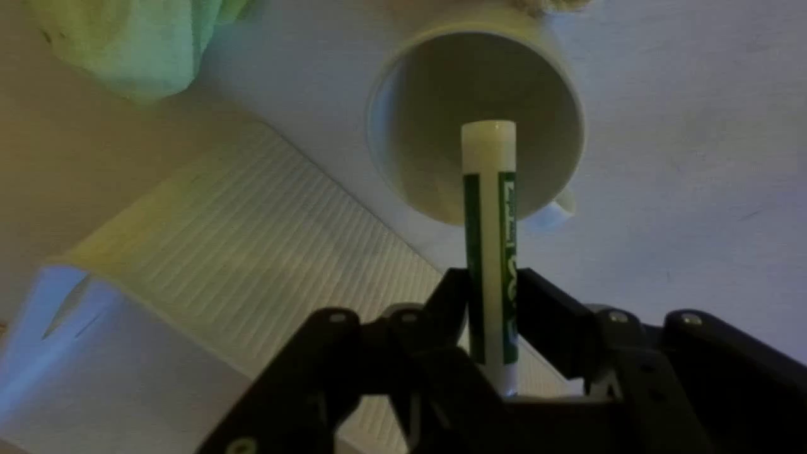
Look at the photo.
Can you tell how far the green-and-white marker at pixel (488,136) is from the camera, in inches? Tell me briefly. It's about 5.6 inches away.
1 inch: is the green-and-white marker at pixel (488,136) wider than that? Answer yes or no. No
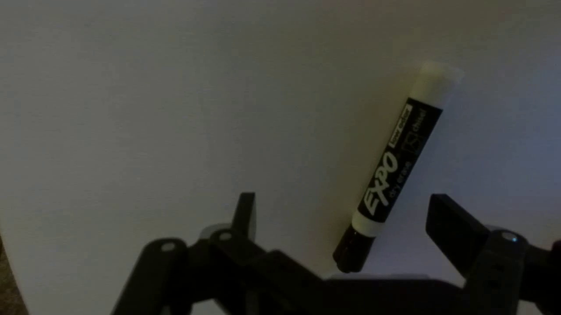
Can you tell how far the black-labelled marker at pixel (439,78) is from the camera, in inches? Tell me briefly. It's about 6.0 inches away.
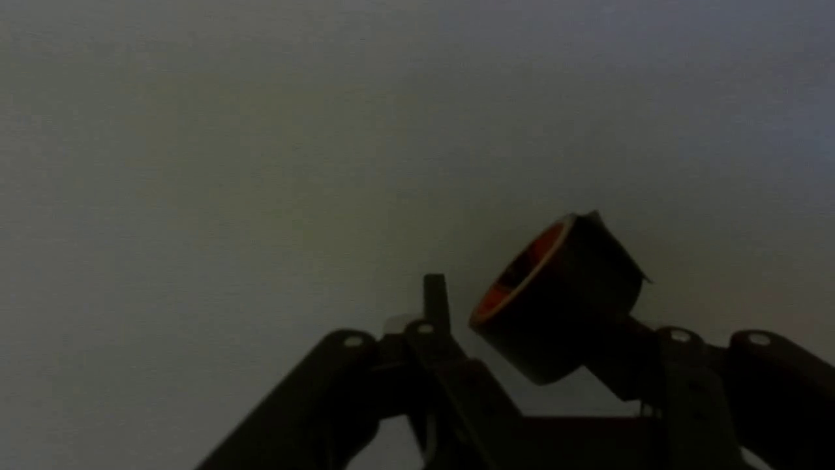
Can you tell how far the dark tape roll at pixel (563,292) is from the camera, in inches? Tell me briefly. It's about 5.3 inches away.
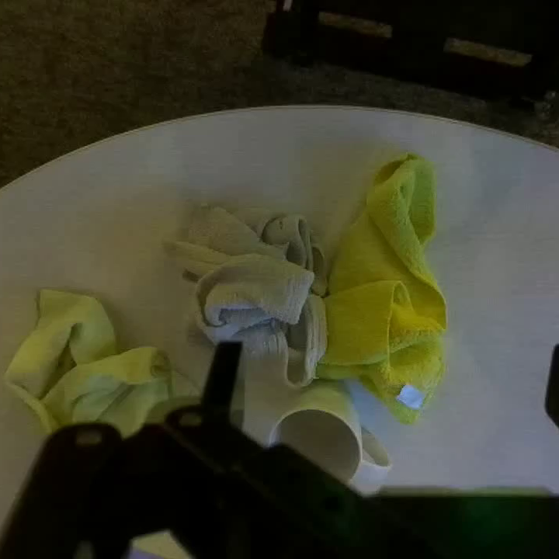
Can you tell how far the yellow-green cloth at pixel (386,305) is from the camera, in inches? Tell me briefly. It's about 19.4 inches away.
